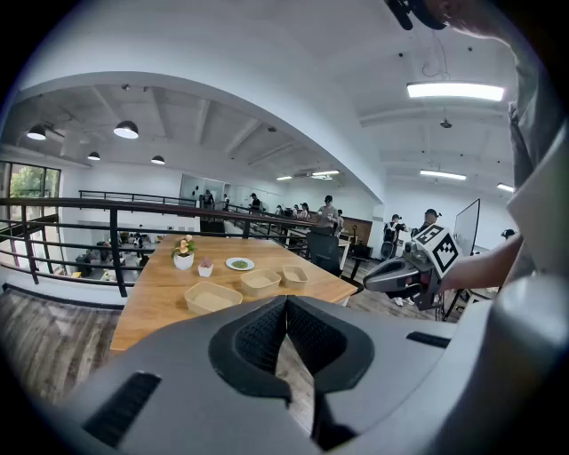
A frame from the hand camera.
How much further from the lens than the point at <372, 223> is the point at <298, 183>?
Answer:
1.71 m
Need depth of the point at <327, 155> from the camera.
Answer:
2.07 m
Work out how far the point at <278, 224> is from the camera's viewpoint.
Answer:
1.69 m
